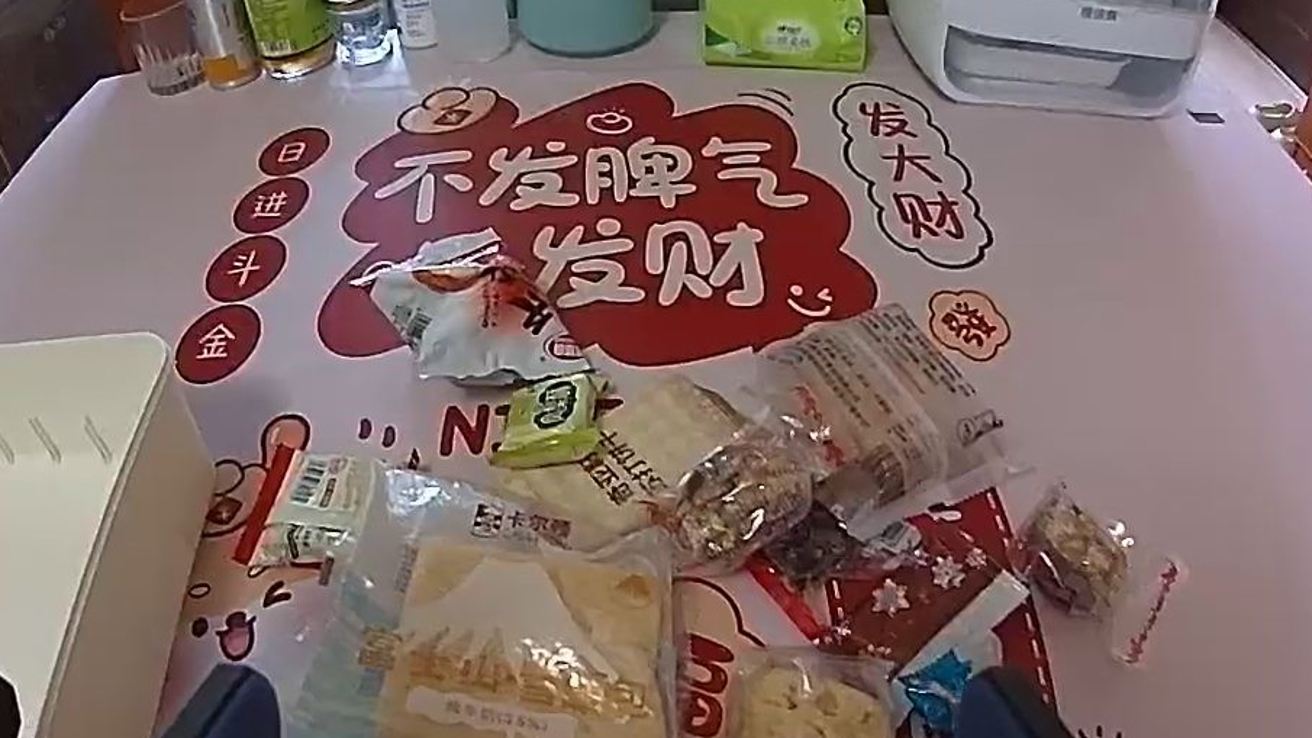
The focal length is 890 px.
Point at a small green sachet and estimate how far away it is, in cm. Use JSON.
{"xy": [550, 412], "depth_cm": 40.3}
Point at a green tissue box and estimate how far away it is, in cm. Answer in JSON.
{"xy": [780, 12], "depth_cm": 61.8}
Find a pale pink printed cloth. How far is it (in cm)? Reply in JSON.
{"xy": [1121, 237], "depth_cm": 52.1}
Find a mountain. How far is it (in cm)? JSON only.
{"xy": [519, 660], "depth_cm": 31.4}
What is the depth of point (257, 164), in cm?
60.4
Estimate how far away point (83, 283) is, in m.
0.531
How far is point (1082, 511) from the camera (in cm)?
35.7
